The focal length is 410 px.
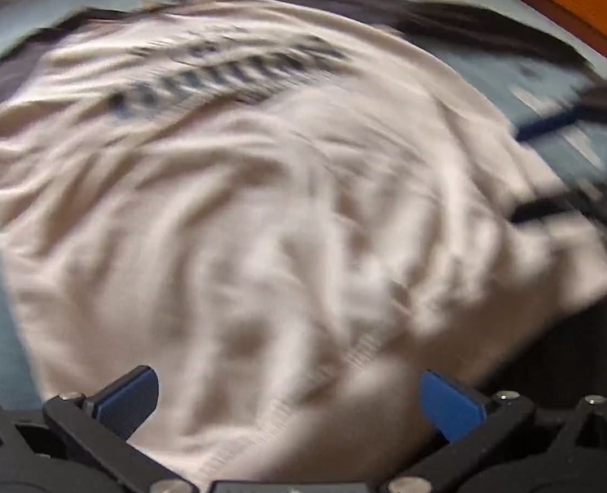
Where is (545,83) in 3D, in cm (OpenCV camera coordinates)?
(32.8, -22.7, 45.1)

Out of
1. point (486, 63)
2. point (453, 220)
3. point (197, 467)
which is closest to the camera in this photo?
point (197, 467)

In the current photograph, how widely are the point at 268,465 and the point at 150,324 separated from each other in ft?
0.304

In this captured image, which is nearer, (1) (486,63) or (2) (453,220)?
(2) (453,220)

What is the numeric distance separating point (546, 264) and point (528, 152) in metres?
0.133

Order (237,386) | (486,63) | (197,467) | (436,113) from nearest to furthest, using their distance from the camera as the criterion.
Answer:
(197,467) < (237,386) < (436,113) < (486,63)

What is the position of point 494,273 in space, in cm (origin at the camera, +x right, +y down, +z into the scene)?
(11.9, 1.5, 23.5)

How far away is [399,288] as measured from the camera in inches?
8.61

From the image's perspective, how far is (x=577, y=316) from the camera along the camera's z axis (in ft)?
0.794

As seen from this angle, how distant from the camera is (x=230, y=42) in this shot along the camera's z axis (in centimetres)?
38.4

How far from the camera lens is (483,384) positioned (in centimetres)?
20.7

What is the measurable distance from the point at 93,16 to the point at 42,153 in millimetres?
271

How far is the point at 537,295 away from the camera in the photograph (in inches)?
9.28

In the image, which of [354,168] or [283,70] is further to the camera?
[283,70]

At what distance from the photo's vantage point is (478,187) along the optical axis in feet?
0.919

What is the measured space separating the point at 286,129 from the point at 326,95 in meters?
0.066

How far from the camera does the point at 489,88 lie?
405mm

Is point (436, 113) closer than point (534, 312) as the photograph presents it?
No

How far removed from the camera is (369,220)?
252 millimetres

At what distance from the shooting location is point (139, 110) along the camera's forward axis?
0.296 metres

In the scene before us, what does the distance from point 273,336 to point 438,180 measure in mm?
172

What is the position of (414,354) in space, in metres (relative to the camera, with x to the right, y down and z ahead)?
(0.057, 0.054, 0.197)

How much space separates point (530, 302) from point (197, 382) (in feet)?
0.675
